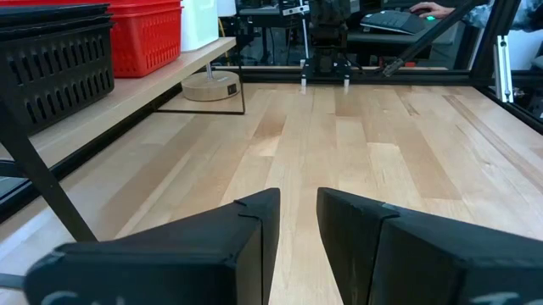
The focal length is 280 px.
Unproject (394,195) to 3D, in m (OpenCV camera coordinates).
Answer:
(0.163, 0.055, 0.371)

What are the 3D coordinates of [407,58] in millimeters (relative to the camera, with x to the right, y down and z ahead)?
(362, -260, 738)

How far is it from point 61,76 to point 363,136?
45.6cm

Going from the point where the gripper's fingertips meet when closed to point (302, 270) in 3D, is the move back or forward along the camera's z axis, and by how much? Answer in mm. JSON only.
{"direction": "forward", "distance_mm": 163}

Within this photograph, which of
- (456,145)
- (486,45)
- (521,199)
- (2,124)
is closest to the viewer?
(2,124)

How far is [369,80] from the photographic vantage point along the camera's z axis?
0.785 metres

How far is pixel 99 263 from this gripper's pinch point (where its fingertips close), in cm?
8.2

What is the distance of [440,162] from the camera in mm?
436

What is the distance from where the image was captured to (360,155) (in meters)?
0.461

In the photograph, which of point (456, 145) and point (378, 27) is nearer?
point (456, 145)

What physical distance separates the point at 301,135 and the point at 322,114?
12.2 centimetres

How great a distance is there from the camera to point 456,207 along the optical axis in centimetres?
34.6

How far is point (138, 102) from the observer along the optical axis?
246 millimetres

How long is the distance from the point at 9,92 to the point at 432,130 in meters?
0.597

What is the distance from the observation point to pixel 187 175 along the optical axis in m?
0.426

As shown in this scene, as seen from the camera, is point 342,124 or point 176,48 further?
point 342,124

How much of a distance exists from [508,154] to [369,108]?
278 millimetres

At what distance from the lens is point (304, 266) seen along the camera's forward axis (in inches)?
10.89

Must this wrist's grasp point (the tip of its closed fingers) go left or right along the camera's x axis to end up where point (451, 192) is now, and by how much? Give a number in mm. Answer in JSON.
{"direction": "right", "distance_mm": 233}

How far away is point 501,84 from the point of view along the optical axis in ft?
2.062

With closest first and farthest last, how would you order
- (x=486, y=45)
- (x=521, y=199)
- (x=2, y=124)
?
(x=2, y=124) → (x=521, y=199) → (x=486, y=45)

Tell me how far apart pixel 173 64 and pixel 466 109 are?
63.4cm

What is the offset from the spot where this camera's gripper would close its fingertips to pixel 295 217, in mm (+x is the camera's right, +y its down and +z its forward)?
(17, 59, 235)

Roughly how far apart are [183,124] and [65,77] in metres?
0.405

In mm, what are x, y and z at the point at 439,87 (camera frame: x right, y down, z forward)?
(468, -191, 771)

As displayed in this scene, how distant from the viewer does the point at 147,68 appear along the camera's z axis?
0.979ft

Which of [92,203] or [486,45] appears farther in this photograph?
[486,45]
